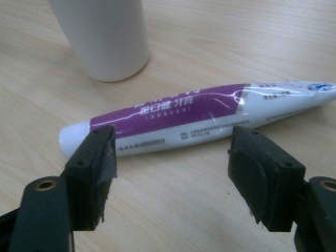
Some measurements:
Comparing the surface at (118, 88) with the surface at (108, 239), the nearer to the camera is the surface at (108, 239).
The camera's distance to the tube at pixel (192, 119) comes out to 6.1 inches.
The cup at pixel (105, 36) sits 6.9 inches from the camera.
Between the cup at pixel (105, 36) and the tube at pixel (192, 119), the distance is 3.7 inches.
